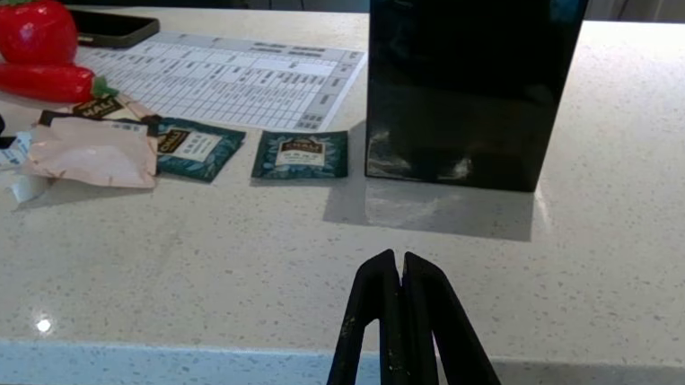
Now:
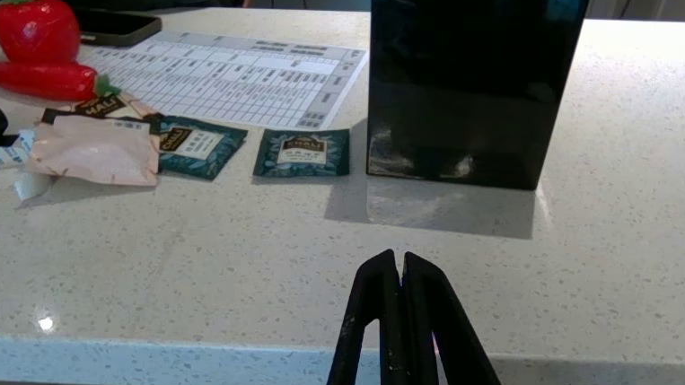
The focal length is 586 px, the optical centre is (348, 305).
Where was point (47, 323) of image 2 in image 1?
[44, 326]
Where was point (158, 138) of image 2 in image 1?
[156, 140]
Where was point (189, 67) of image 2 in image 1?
[187, 69]
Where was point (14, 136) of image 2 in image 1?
[11, 138]
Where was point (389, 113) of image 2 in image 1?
[387, 115]
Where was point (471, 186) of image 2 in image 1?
[470, 188]
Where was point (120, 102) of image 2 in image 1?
[118, 104]
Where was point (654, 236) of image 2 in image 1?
[652, 238]
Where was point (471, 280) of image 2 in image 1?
[470, 282]
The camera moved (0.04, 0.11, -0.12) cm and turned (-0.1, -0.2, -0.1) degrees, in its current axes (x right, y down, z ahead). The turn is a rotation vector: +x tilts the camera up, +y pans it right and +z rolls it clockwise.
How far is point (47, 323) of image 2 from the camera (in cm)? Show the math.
Same point in image 1: (44, 326)
Lens distortion: small
With the camera's turn undone = (44, 326) rotated by (0.1, 0.2, 0.1) degrees = (47, 324)
Parallax in y = 324 - 323 = 1 px, too small to triangulate
Depth ≈ 33.0 cm
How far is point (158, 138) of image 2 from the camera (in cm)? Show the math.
Same point in image 1: (156, 140)
Lens distortion: small
With the camera's turn undone = (156, 140) rotated by (0.1, 0.2, 0.1) degrees = (158, 139)
Parallax in y = 139 - 138 = 1 px, too small to triangulate
Depth ≈ 47.6 cm
